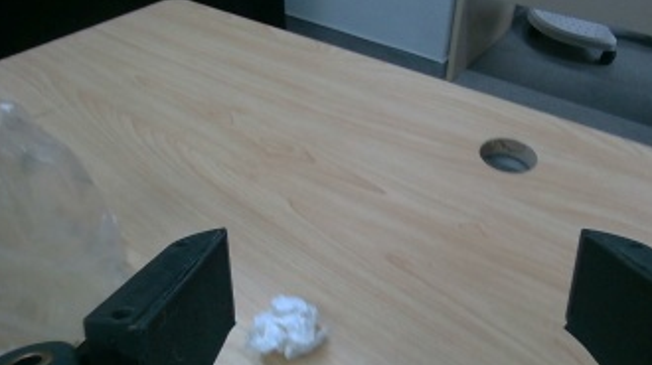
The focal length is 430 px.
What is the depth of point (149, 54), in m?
0.503
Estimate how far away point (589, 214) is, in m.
0.321
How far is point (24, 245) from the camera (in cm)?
19.8
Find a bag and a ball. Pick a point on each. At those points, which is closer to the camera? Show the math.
Bag: pixel (34, 231), depth ≈ 20.4 cm
Ball: pixel (285, 328), depth ≈ 23.2 cm
Compare the depths: 20.4 < 23.2
Closer to the camera: bag
